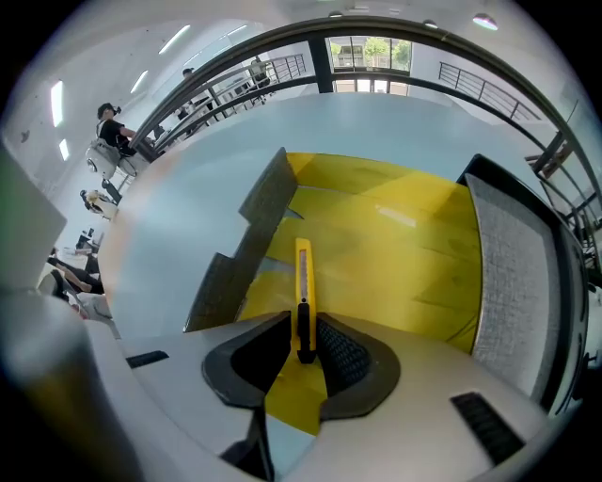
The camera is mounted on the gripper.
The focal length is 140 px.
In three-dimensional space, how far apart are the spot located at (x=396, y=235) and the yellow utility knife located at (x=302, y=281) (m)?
Around 0.096 metres, point to point.
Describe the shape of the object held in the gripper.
It is long, narrow and straight.
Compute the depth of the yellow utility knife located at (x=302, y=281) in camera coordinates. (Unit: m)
The camera is 0.121 metres from the yellow utility knife located at (x=302, y=281).
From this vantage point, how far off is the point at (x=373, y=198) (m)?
Estimated at 0.136 metres.
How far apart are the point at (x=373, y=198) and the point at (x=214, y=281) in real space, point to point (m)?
roughly 0.165 metres
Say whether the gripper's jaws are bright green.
no, they are black
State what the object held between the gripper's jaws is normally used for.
cutting things
